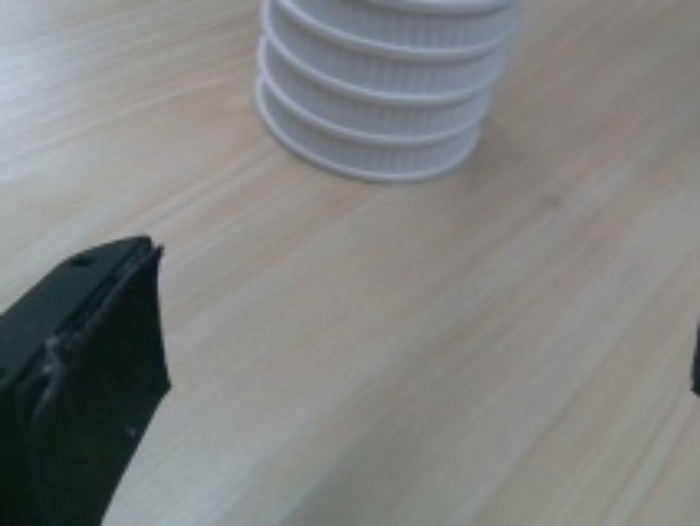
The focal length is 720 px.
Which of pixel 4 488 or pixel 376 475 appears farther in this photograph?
pixel 376 475

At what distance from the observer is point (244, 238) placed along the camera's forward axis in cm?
20.2

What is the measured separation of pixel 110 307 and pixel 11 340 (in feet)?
0.04

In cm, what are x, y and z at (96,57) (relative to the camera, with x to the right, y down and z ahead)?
(-8.8, -7.2, 24.6)

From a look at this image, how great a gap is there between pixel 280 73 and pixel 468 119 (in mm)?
60

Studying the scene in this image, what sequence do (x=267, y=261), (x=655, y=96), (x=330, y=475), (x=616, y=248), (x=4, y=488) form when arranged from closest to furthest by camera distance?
1. (x=4, y=488)
2. (x=330, y=475)
3. (x=267, y=261)
4. (x=616, y=248)
5. (x=655, y=96)

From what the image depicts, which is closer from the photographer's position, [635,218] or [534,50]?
[635,218]

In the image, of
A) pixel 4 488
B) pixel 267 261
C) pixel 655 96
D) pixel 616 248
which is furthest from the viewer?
pixel 655 96

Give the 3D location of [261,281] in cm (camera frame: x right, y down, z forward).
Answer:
(-2.4, 0.5, 19.3)

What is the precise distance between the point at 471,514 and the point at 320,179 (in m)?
0.11

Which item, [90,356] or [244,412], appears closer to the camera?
[90,356]

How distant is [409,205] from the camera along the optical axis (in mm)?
221

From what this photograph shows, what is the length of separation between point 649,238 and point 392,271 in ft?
0.29

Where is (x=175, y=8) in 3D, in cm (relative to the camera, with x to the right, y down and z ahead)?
(-6.8, -10.0, 27.5)

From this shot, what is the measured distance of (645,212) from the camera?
0.24m

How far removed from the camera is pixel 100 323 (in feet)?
0.27

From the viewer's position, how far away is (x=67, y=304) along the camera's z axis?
0.265 feet

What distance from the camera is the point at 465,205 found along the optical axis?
0.23m

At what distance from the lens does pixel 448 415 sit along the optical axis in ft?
0.57

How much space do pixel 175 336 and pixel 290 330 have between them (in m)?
0.03

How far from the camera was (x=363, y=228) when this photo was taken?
0.21 meters

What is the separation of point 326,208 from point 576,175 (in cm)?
9.1

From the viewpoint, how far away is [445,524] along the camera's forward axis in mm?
156
